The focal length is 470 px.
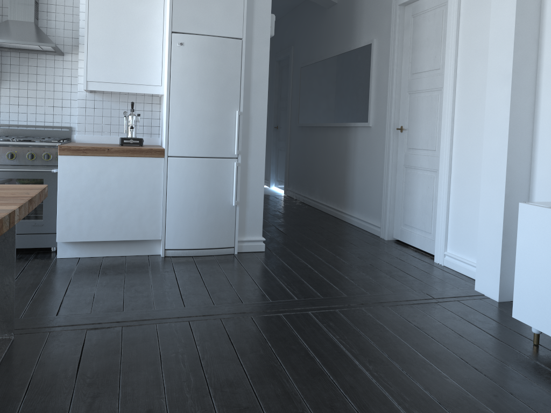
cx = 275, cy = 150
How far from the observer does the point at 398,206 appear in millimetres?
4729

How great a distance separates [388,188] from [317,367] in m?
2.86

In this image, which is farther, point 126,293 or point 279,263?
point 279,263

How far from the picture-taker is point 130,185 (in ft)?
12.3

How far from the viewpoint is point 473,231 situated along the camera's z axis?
11.8 feet

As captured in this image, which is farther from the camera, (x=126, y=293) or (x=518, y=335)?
(x=126, y=293)

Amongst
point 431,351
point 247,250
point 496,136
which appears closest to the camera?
point 431,351

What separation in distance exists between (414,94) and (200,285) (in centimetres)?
270

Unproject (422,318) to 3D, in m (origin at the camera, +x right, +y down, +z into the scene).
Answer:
(0.85, 0.98, 2.75)

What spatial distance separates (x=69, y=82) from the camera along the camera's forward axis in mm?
4343

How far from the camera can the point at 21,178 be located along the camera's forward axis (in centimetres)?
368

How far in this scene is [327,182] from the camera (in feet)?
20.7

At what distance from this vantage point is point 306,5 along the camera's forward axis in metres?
7.27

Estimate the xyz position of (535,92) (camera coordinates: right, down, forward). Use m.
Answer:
(1.69, -0.37, 3.09)

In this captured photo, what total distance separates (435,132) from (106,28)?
116 inches

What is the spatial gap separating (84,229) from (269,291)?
1568mm

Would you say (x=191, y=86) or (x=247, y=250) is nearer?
(x=191, y=86)

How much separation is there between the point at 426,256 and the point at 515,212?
49.5 inches

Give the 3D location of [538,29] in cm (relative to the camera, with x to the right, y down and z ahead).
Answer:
(170, -78, 307)

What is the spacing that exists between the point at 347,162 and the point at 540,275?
3.46m

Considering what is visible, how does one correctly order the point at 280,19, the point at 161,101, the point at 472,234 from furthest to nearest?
the point at 280,19, the point at 161,101, the point at 472,234

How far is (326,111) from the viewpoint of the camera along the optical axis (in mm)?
6373

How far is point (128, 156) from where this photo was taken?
12.2ft
